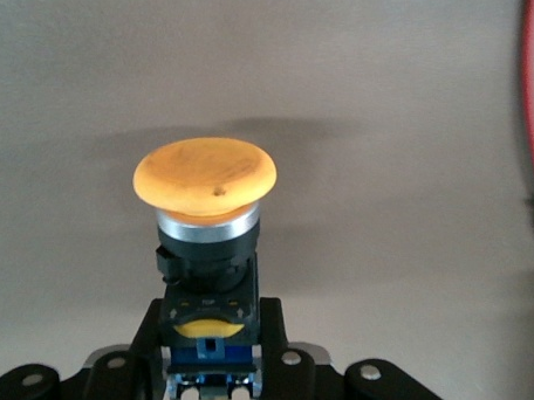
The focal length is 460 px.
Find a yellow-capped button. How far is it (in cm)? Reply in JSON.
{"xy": [206, 177], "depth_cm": 12.3}
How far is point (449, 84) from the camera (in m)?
0.156
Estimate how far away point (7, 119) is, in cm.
15.7
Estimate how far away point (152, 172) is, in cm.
12.6
